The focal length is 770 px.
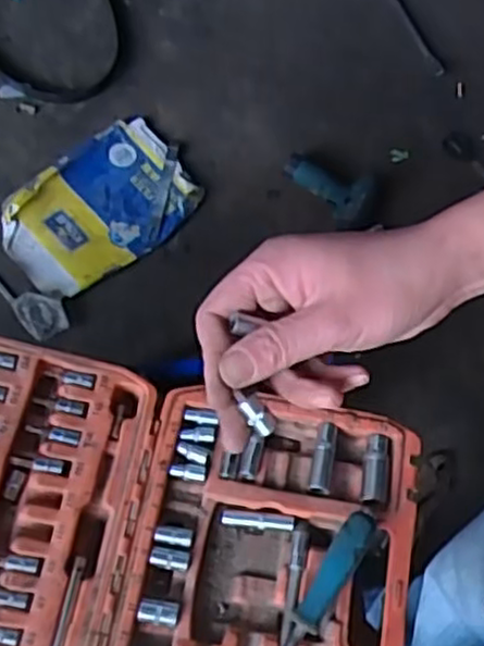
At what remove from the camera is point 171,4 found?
4.813ft

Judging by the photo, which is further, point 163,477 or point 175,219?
point 175,219

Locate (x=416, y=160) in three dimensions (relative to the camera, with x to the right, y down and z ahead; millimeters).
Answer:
(337, -315, 1468)

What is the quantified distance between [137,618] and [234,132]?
3.548 ft

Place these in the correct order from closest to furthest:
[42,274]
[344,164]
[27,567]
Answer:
[27,567]
[42,274]
[344,164]

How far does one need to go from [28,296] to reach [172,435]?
2.561ft

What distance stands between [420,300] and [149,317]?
973 mm

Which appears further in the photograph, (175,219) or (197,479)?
(175,219)

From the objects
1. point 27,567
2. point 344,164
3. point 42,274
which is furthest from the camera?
point 344,164

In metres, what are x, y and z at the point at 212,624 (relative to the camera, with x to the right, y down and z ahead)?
(-0.019, 0.200, 0.515)

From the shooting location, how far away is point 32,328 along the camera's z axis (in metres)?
1.258

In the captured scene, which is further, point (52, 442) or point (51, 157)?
point (51, 157)

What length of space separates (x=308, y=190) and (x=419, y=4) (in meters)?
0.545

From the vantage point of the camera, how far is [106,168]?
4.483 ft

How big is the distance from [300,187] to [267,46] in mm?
312

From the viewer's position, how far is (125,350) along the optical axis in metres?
1.275

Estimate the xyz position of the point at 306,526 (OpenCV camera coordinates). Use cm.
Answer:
(4.5, 14.3, 53.8)

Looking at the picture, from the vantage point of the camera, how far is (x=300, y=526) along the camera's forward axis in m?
0.537

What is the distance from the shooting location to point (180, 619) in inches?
19.86

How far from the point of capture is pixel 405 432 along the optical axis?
1.831ft

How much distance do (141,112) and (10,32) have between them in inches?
10.69

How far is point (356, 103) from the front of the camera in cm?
149.7

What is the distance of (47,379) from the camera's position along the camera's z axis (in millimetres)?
556
